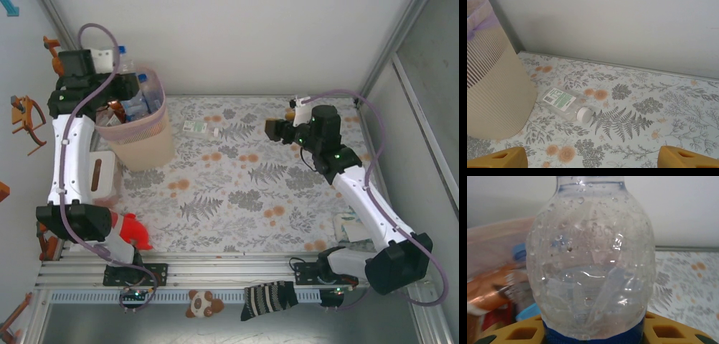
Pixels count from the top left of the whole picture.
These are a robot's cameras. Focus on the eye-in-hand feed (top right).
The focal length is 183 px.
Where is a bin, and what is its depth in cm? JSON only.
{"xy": [484, 85], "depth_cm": 39.9}
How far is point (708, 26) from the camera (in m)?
0.444
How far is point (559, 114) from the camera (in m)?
0.528
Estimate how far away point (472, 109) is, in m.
0.406
